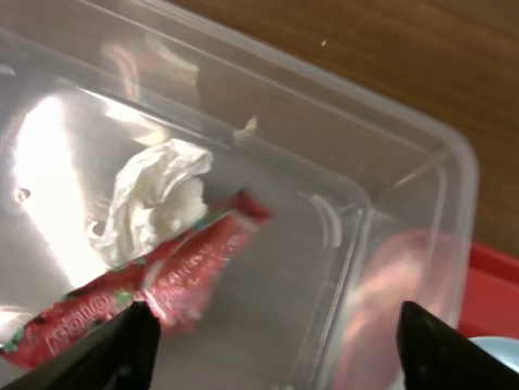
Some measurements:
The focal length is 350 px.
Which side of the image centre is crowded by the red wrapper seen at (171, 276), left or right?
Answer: left
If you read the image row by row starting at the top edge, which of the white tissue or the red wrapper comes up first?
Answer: the white tissue
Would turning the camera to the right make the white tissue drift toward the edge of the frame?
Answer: yes
